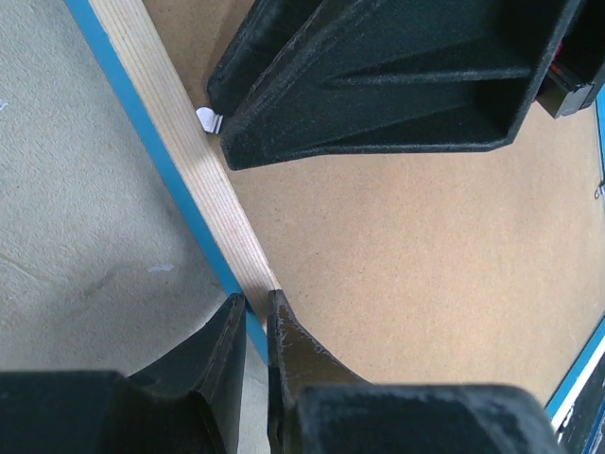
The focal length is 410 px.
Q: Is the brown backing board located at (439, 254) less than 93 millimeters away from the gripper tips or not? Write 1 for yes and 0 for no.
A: 0
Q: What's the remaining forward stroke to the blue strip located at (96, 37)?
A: around 4.3 centimeters
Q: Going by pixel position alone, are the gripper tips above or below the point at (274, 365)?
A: above
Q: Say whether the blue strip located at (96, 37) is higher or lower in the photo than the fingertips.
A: higher
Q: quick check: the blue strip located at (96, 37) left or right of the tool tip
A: left
